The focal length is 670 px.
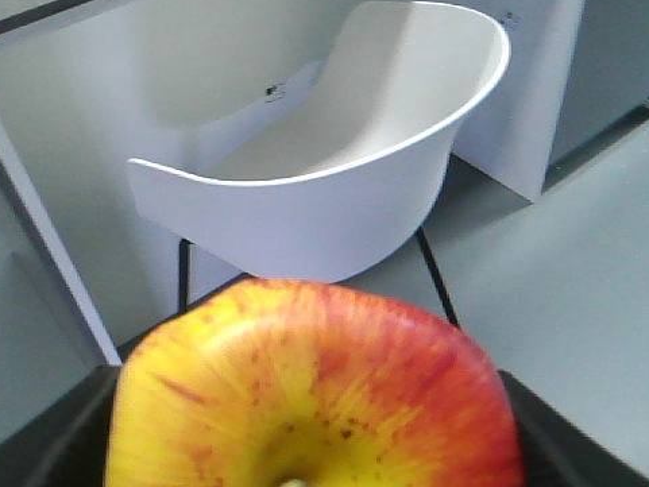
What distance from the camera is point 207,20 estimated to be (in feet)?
3.55

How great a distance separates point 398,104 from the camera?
3.840ft

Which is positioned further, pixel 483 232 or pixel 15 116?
pixel 483 232

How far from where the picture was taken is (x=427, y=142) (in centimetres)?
78.5

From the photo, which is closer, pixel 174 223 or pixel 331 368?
pixel 331 368

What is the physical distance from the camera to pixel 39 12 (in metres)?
0.70

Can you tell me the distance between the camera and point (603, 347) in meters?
1.45

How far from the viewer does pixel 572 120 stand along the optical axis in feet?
5.46

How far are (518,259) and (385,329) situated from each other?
1.60m

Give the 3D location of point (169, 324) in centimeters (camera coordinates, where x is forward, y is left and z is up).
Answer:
(10.7, 2.5, -1.3)

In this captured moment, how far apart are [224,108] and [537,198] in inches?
37.08

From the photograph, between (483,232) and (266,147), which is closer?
(266,147)

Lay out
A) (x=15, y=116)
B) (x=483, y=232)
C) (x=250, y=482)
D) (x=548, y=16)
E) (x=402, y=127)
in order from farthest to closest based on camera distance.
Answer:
(x=483, y=232)
(x=548, y=16)
(x=402, y=127)
(x=15, y=116)
(x=250, y=482)

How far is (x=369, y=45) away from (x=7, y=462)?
1167mm

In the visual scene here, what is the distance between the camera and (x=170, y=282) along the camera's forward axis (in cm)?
133.1

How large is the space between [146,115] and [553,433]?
42.05 inches

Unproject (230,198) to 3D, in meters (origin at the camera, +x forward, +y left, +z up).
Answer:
(0.803, 0.115, 0.054)

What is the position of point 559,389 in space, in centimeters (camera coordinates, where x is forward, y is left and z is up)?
(137.9, -47.9, -29.9)

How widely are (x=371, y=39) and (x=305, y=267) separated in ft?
1.54

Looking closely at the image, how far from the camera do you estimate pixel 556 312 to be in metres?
1.51

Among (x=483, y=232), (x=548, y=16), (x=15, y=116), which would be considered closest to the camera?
(x=15, y=116)

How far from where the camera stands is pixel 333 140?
127.9 cm
